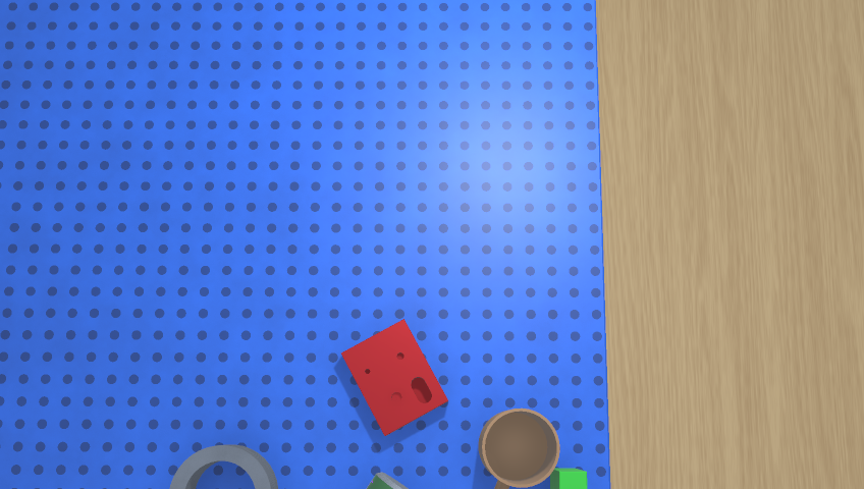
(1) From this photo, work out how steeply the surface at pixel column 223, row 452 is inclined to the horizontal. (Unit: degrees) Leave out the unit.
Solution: 0
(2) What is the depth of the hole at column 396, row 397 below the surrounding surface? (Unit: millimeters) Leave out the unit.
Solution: 3
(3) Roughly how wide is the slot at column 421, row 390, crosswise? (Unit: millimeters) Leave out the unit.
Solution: 16
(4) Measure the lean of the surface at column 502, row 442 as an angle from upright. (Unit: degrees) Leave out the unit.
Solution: 90
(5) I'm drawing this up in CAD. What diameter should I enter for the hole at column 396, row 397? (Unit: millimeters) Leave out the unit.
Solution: 11
